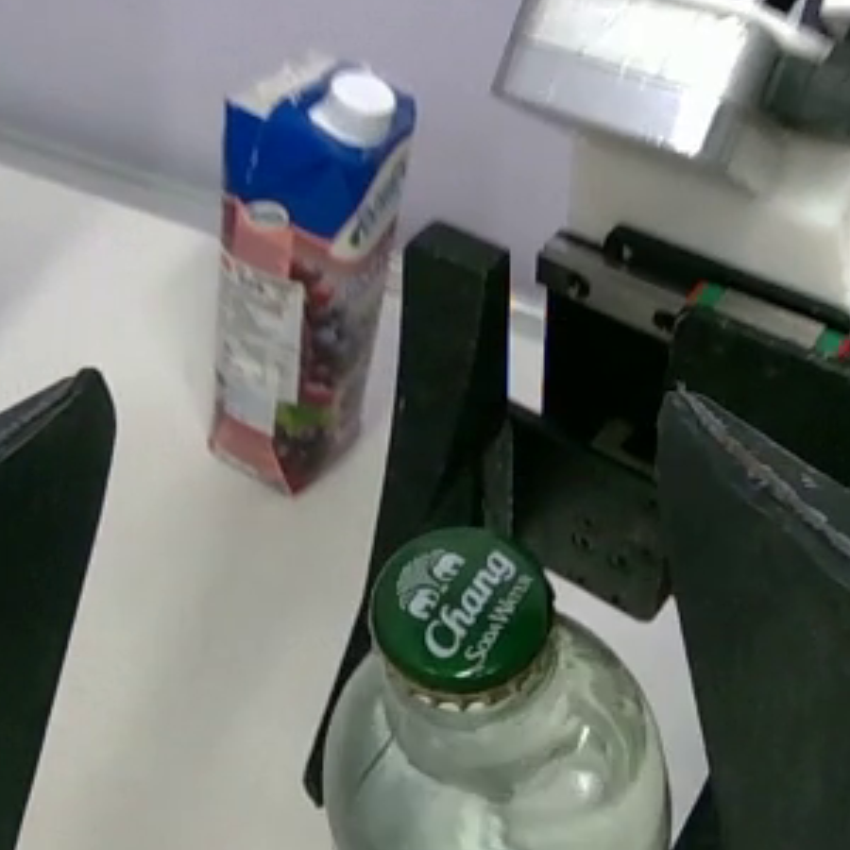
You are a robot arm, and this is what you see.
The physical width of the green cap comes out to 0.026 meters.
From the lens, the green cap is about 0.167 meters away.
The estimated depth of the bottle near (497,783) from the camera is 0.175 meters.
